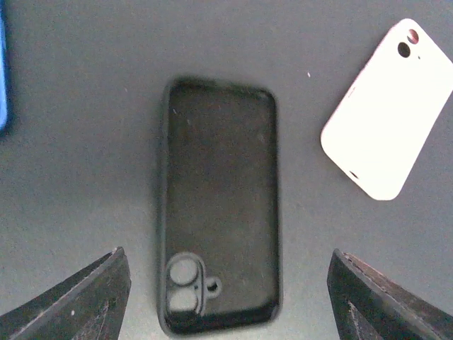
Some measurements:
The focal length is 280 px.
Q1. How far should the hand move laterally to line up with the phone at (375, 134)?
A1. I'd say 0.110 m to the right.

Q2. If the end effector travels 0.05 m straight along where it's pointed, does it stop short of the phone at (375, 134)? Yes or no?
A2. yes

